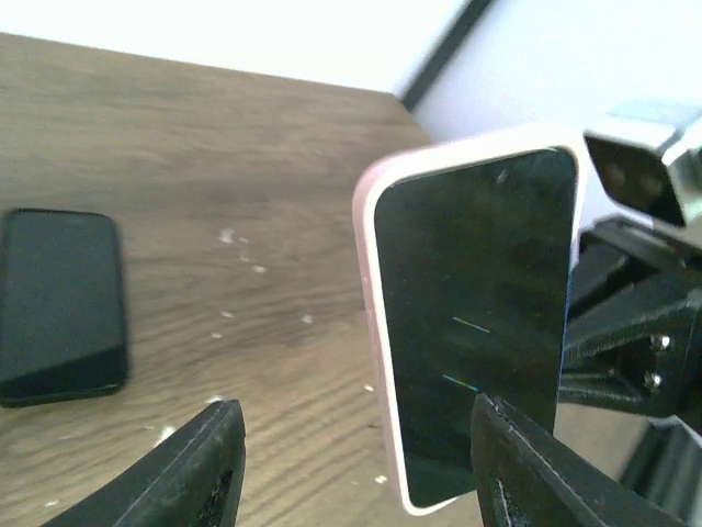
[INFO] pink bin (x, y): no pink bin in this image
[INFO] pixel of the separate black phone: (61, 303)
